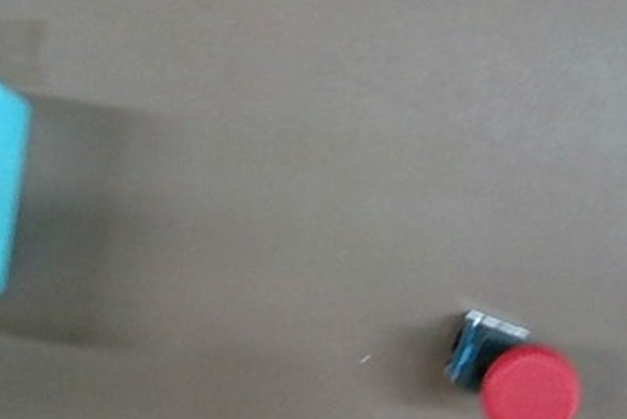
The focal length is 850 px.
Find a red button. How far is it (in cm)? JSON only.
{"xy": [531, 391], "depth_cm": 34.2}
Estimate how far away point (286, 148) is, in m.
0.392
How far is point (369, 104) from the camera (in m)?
0.392
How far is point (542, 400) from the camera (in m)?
0.342
